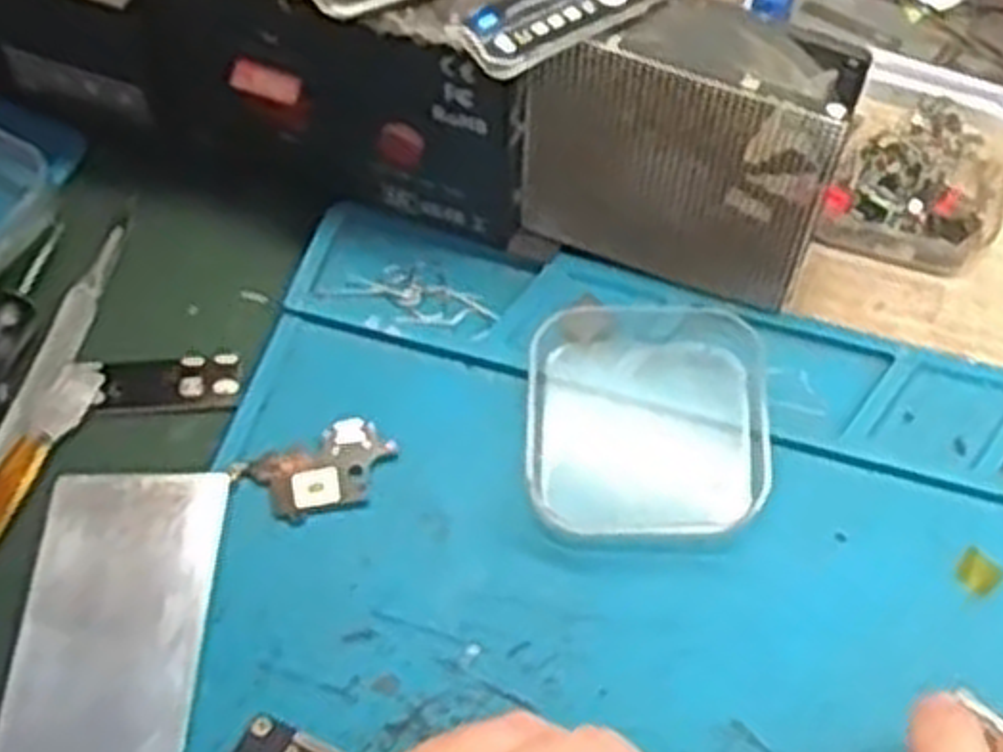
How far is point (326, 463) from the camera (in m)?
0.356
